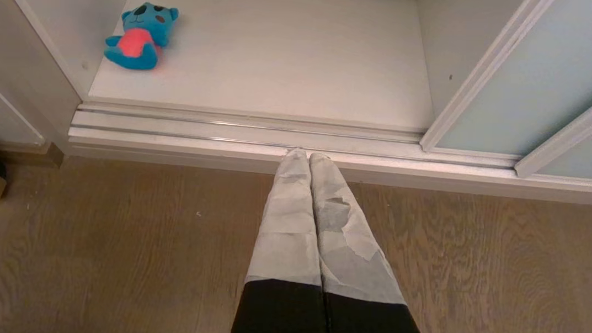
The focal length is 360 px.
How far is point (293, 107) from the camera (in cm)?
77.3
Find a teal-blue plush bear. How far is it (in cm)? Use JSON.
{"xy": [148, 21], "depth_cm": 75.3}
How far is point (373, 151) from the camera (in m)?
0.746
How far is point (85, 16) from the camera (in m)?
0.719
